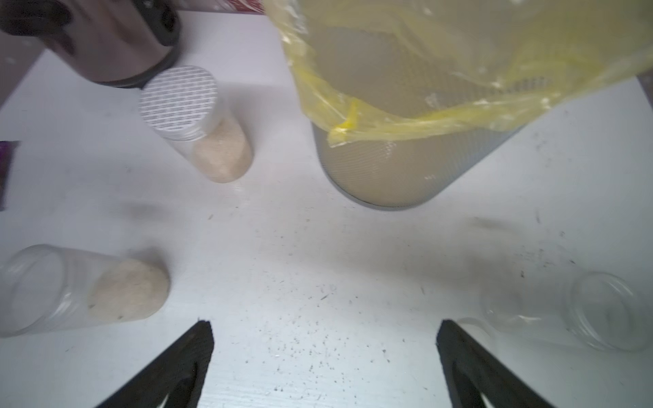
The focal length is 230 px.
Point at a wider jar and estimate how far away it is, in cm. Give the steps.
Location: (182, 106)
Endpoints: (176, 150), (224, 96)
Size in pixels = √((224 − 176)² + (150 − 96)²) = 72 px
Actual size ≈ 7.8 cm
Distance from the camera = focal length × actual size ÷ size in pixels = 230 × 7.8 ÷ 72 = 24.9 cm
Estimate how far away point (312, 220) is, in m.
0.320
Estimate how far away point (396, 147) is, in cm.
17.6
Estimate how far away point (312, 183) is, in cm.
34.1
